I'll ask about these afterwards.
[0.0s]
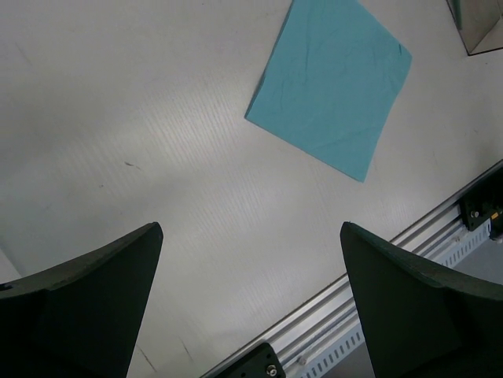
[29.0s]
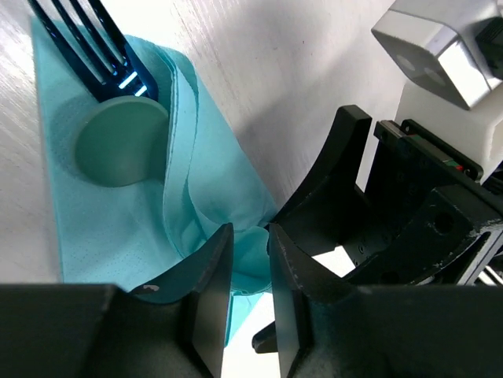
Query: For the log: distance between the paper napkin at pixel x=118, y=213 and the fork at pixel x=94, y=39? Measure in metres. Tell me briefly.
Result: Around 0.074 meters, point to point.
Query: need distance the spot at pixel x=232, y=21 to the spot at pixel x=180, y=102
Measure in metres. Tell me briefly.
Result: Around 0.057 meters.
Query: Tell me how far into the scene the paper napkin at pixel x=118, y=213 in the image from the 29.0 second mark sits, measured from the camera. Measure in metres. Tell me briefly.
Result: 0.149 meters or so.
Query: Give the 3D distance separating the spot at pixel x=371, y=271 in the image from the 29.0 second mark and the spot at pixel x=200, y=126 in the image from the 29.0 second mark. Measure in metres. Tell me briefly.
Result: My estimate is 0.105 meters.
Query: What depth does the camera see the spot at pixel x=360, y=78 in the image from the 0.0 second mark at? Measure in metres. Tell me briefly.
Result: It's about 0.406 meters away.
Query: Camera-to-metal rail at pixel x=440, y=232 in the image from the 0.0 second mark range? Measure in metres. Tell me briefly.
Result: It's about 0.527 meters away.
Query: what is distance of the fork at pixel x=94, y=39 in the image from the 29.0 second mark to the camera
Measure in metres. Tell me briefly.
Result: 0.115 meters.
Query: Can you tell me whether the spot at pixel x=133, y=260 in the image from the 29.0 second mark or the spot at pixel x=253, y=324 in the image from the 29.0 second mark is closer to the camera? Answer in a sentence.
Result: I'd say the spot at pixel x=133, y=260 in the image from the 29.0 second mark.
